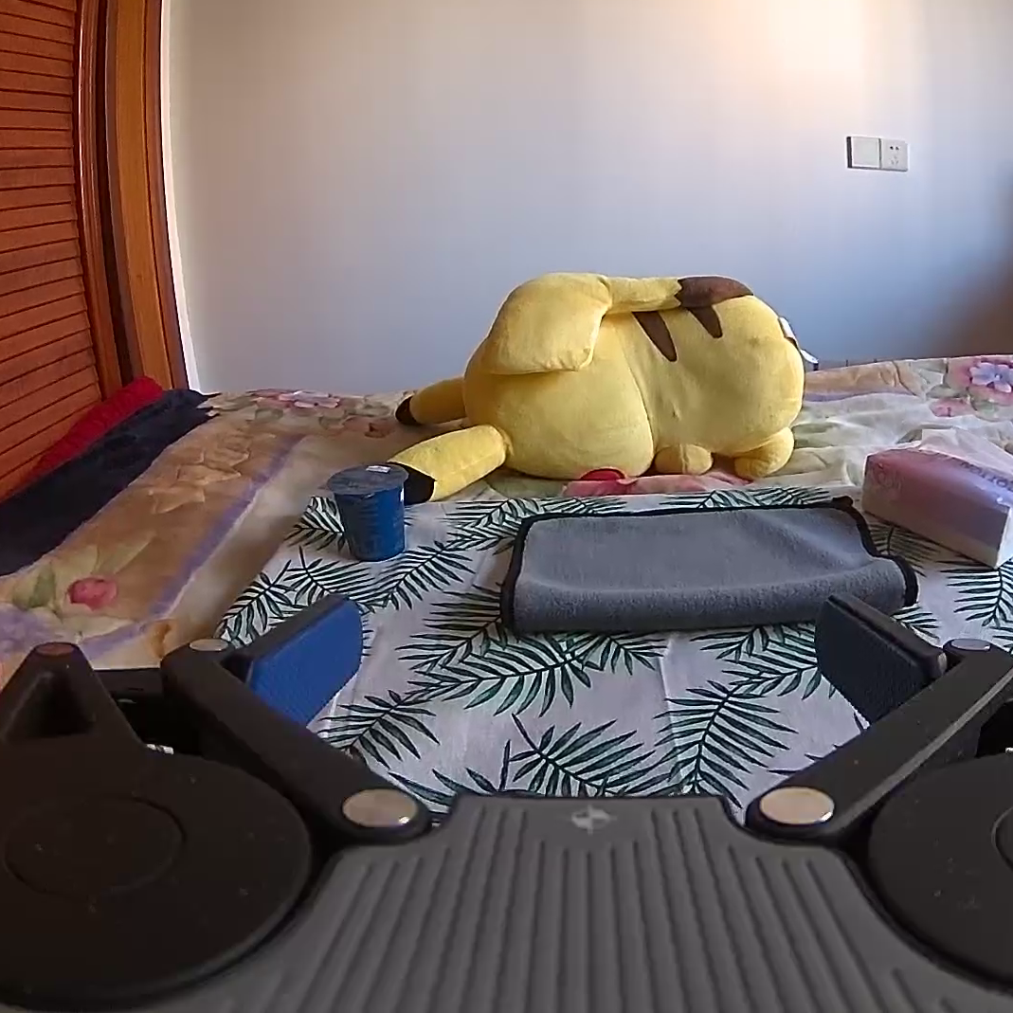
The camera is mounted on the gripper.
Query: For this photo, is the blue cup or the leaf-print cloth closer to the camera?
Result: The leaf-print cloth is the nearer one.
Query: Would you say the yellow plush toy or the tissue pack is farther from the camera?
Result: My answer is the yellow plush toy.
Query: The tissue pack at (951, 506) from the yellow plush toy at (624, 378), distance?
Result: Around 37.2 cm, point to point.
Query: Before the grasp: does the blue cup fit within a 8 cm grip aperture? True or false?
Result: true
